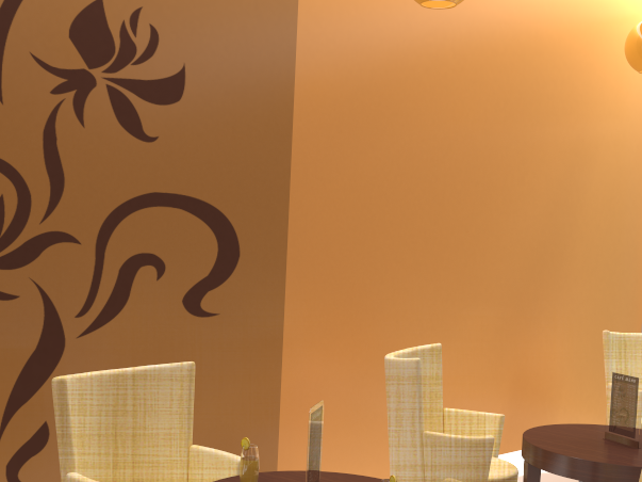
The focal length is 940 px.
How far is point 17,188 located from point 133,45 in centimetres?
87

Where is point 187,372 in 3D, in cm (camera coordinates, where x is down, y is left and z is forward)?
(55, 55, 390)

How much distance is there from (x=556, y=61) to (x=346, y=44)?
7.00 feet

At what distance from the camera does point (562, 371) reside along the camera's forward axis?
703 cm

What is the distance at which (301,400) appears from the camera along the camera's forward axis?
5159 mm

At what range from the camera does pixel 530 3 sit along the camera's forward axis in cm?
652

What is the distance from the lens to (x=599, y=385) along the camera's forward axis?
7.42 m

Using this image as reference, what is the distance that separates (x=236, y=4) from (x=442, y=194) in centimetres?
190

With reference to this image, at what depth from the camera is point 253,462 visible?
3.25 m

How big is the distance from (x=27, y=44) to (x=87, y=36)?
11.6 inches

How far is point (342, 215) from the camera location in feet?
17.5

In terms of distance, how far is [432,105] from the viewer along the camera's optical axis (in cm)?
584

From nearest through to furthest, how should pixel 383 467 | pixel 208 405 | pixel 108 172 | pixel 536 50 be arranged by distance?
pixel 108 172 → pixel 208 405 → pixel 383 467 → pixel 536 50

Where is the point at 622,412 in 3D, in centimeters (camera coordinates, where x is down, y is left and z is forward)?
(78, -138, 433)

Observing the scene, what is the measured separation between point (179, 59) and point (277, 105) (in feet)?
2.12

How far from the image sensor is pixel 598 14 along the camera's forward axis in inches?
281

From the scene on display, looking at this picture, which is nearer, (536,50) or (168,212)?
(168,212)

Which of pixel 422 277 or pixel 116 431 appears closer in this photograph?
pixel 116 431

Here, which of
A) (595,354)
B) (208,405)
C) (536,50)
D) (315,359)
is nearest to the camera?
(208,405)

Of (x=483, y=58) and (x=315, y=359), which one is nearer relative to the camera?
(x=315, y=359)

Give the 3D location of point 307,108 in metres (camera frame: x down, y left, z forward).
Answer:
(-0.71, 0.08, 5.10)

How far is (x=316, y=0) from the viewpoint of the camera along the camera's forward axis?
201 inches

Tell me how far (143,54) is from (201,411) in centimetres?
174
